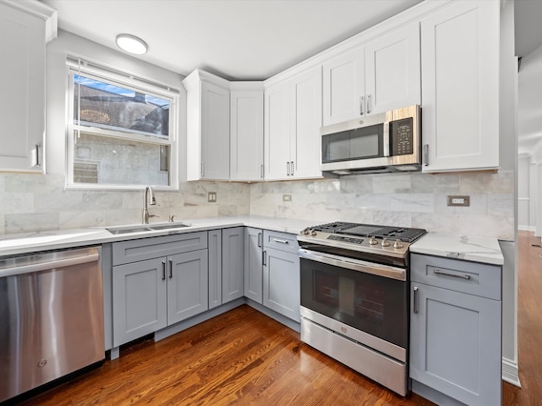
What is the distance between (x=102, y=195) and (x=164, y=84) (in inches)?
53.4

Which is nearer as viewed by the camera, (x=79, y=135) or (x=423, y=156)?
(x=423, y=156)

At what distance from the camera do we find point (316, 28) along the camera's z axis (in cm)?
211

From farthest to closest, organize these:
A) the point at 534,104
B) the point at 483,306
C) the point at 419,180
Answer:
1. the point at 534,104
2. the point at 419,180
3. the point at 483,306

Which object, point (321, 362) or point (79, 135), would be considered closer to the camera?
point (321, 362)

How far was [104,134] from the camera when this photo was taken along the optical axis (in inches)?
93.1

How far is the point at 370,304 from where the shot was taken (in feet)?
5.50

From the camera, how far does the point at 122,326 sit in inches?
73.4

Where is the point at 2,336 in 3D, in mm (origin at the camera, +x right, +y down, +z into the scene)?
(-1486, 741, 1364)

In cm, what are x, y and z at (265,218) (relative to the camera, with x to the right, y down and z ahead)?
(-7, 19, 308)

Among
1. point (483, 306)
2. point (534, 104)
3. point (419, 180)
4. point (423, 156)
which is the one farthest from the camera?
point (534, 104)

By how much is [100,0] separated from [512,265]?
11.0 feet

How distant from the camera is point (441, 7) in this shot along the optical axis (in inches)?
67.2

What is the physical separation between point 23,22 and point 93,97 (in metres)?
0.73

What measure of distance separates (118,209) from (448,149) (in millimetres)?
2773

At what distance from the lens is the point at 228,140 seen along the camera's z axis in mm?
2971

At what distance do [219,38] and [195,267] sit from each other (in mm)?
2054

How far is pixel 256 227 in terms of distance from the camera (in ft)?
8.27

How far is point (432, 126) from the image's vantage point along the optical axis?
176cm

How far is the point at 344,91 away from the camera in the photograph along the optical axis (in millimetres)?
2221

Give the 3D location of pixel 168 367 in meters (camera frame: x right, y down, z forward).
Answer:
(-0.73, 1.17, 1.79)

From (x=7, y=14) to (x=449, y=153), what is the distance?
300cm

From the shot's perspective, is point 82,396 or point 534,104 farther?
point 534,104
